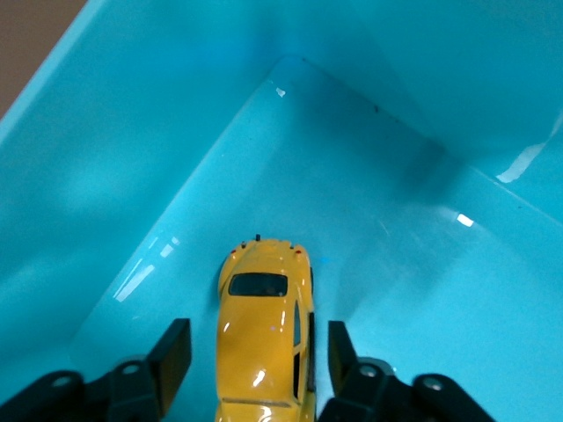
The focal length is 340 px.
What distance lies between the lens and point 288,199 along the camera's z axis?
183 mm

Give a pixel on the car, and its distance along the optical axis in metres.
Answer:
(264, 334), 0.144 metres

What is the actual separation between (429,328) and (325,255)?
61 mm

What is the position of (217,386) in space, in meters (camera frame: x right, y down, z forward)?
(-0.028, 0.075, 0.146)

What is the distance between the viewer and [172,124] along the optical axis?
6.05 inches

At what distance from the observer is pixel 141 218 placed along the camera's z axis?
17.9 centimetres

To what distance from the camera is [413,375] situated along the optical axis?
16.5cm

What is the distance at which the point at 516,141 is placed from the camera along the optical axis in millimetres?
133

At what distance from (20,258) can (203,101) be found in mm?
99

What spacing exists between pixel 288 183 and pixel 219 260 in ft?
0.184

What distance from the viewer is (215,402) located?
179 mm

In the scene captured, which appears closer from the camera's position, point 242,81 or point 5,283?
point 5,283

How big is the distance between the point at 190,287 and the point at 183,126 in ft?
0.283

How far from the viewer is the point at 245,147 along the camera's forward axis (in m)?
0.189

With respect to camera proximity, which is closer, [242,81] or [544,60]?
[544,60]

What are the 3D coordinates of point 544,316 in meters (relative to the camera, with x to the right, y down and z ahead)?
(0.123, 0.049, 0.159)

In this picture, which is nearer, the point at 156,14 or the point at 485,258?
the point at 156,14

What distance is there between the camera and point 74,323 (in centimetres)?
18.6
